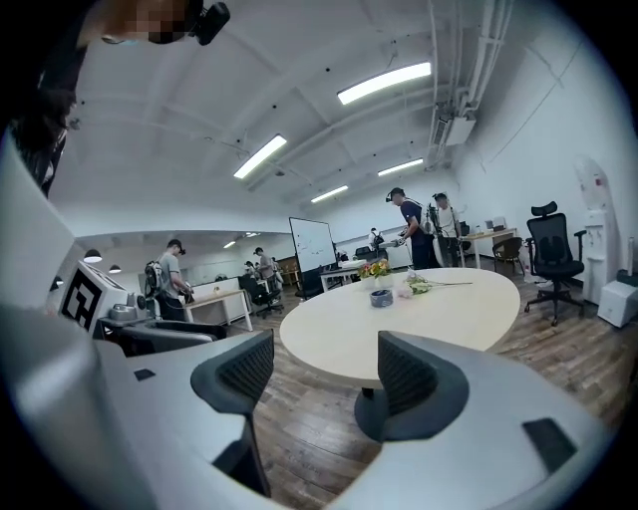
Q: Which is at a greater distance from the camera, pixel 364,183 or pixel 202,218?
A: Pixel 364,183.
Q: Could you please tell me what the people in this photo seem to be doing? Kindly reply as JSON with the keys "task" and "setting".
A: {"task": "several people wearing headgear, some with backpack-like gear, appear to be working with items at tables", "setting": "indoor office or workshop space"}
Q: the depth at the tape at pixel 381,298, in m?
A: 0.56 meters.
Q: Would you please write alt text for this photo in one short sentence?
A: Fisheye view of a bright room with a pale oval table, office chairs and several people standing at work tables.
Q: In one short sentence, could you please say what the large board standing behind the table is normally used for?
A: It is a whiteboard, normally used for writing or drawing notes with erasable markers.
